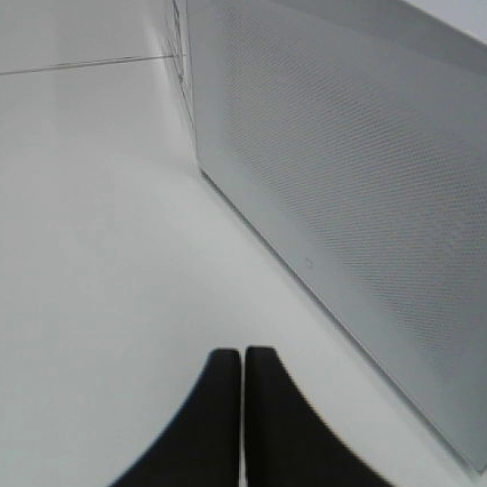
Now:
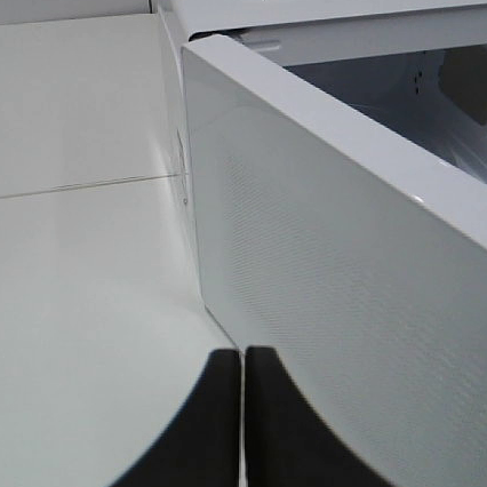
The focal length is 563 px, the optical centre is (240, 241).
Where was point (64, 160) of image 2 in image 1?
[60, 41]
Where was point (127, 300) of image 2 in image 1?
[127, 165]
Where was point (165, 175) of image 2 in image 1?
[160, 56]
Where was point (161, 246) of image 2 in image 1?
[158, 119]
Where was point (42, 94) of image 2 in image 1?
out of view
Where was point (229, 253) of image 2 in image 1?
[225, 103]
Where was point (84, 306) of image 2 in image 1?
[85, 170]
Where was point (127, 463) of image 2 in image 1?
[131, 295]
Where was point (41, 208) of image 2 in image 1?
[40, 84]
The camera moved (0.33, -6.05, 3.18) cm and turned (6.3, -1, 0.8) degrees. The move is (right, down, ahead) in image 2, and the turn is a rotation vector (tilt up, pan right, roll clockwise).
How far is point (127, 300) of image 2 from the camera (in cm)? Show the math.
Match in image 1: (127, 165)
Lens distortion: small
Without the rotation = (127, 165) rotated by (-6.3, 1, -0.8) degrees = (138, 229)
Disparity in y = 229 - 300 = -71 px
Pixels from centre = 229 - 241 = -12 px
Depth = (focal length * move down - pixels from centre * move ahead) / disparity = (563 * (-6.05) - (-12) * 3.18) / (-71) = (-3406.15 - (-38.16)) / (-71) = -3367.99 / (-71) = 47.4 cm
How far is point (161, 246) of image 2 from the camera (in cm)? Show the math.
Match in image 1: (158, 119)
Lens distortion: small
Without the rotation = (158, 119) rotated by (-6.3, 1, -0.8) degrees = (168, 184)
Disparity in y = 184 - 246 = -62 px
Pixels from centre = 184 - 241 = -57 px
Depth = (focal length * move down - pixels from centre * move ahead) / disparity = (563 * (-6.05) - (-57) * 3.18) / (-62) = (-3406.15 - (-181.26)) / (-62) = -3224.89 / (-62) = 52.0 cm
